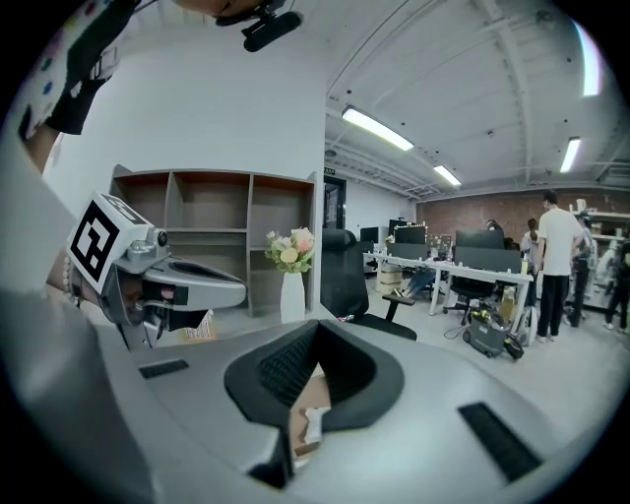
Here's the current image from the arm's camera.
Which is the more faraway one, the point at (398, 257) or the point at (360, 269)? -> point at (398, 257)
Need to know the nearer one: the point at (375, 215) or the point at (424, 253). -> point at (424, 253)
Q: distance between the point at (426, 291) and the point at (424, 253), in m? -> 1.37
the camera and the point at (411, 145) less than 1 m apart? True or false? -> False.
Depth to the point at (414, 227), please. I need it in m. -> 2.18
